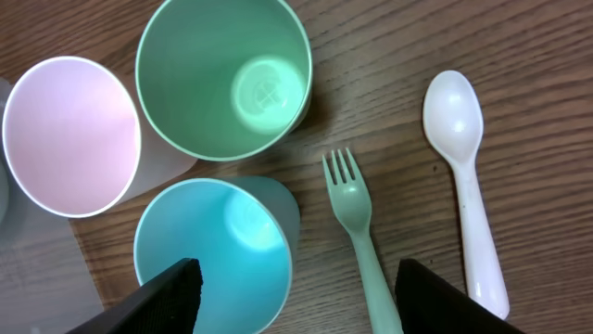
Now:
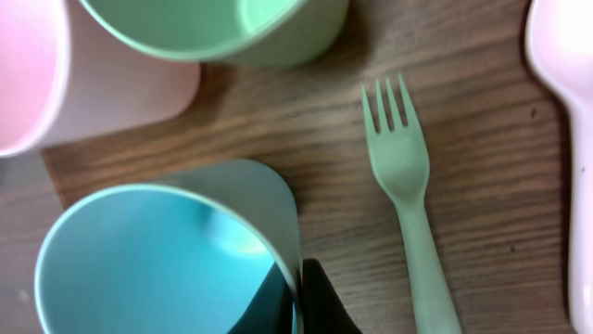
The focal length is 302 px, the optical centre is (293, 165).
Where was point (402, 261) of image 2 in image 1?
[358, 275]
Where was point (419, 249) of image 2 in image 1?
[368, 265]
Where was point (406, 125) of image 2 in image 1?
[354, 179]
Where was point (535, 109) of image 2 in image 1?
[435, 166]
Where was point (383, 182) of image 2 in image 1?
[340, 219]
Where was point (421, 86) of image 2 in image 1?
[363, 151]
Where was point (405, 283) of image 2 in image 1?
[361, 292]
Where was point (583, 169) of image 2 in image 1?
[463, 206]
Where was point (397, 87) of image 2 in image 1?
[345, 154]
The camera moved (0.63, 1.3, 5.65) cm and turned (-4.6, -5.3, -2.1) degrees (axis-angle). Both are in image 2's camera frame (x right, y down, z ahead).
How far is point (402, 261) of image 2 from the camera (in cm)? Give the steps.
Same point in image 1: (358, 275)
Lens distortion: small
Without the rotation = (358, 275) rotated by (4.6, 5.3, 2.1) degrees = (382, 253)
Disparity in x = 382 - 402 = -20 px
Pixels from centre = 382 - 293 = 89 px
Depth = (focal length * move right - pixels from centre * move ahead) / disparity = (302 * 0.63 - 89 * 5.65) / (-20) = (190.26 - 502.85) / (-20) = -312.59 / (-20) = 15.6 cm
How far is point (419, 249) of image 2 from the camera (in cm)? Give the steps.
Same point in image 1: (368, 265)
Lens distortion: small
Without the rotation = (368, 265) rotated by (4.6, 5.3, 2.1) degrees = (393, 244)
Disparity in x = 393 - 419 = -26 px
Pixels from centre = 393 - 293 = 100 px
Depth = (focal length * move right - pixels from centre * move ahead) / disparity = (302 * 0.63 - 100 * 5.65) / (-26) = (190.26 - 565) / (-26) = -374.74 / (-26) = 14.4 cm
